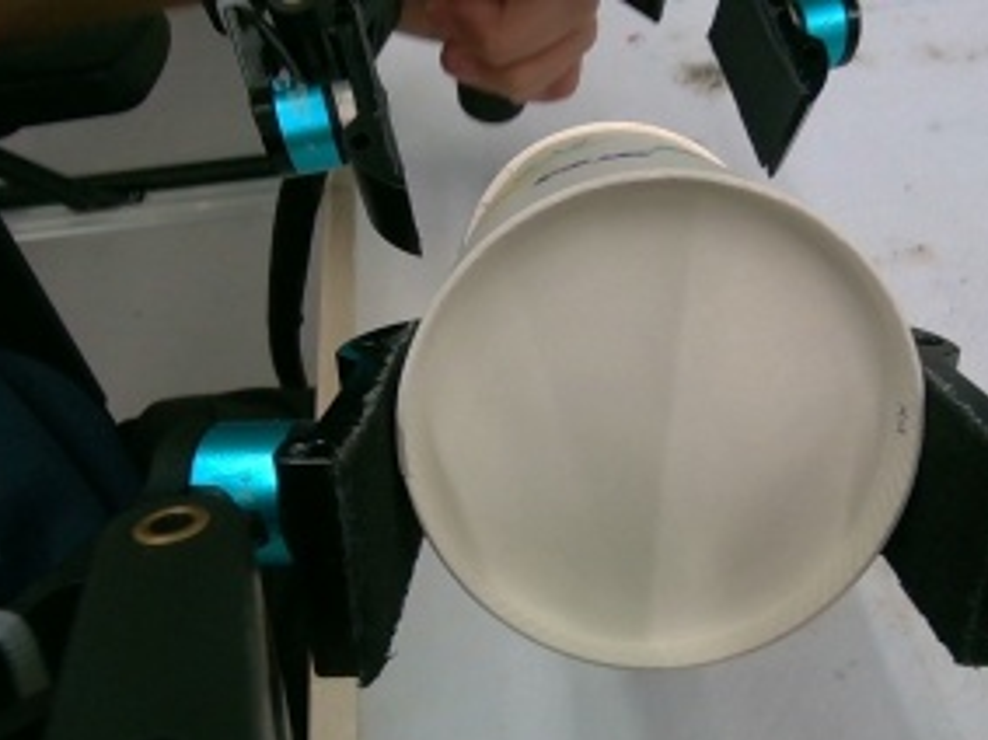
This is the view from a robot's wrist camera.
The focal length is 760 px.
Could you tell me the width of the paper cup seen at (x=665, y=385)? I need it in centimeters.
5.8 cm
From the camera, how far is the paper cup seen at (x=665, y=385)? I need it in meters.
0.085 m
